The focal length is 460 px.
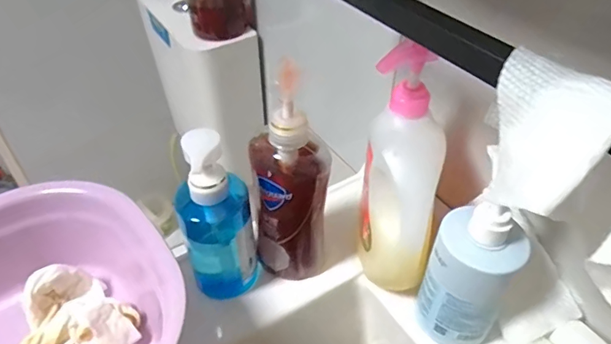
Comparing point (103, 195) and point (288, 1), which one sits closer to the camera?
point (103, 195)

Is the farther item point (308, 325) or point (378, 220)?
point (308, 325)

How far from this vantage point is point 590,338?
41.9 centimetres

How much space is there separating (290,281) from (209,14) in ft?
1.583

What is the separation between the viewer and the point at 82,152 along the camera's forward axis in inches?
64.84

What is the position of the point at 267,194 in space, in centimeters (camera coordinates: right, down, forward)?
(-3.5, 2.1, 43.1)

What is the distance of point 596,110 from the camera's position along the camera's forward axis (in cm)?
22.3

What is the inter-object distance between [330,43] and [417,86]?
48.2 centimetres

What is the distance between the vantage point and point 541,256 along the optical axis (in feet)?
1.439

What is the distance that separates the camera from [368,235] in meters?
0.474

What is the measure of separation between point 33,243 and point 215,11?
0.467 m

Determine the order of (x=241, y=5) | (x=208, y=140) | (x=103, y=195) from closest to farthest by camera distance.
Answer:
(x=208, y=140) → (x=103, y=195) → (x=241, y=5)

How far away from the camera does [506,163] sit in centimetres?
26.1

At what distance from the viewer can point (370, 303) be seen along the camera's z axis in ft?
1.720

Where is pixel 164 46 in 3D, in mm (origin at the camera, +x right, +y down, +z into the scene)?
(-270, -239, 877)

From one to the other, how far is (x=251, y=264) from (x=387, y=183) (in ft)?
0.533

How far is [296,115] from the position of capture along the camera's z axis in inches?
15.60

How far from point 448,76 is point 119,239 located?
0.391 m

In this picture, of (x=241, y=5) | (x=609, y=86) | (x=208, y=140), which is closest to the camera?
(x=609, y=86)

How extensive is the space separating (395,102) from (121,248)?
32.4 cm

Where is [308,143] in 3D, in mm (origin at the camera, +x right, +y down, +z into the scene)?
(3, -26, 408)

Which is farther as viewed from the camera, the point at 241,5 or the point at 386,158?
the point at 241,5

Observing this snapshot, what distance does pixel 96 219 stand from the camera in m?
0.476
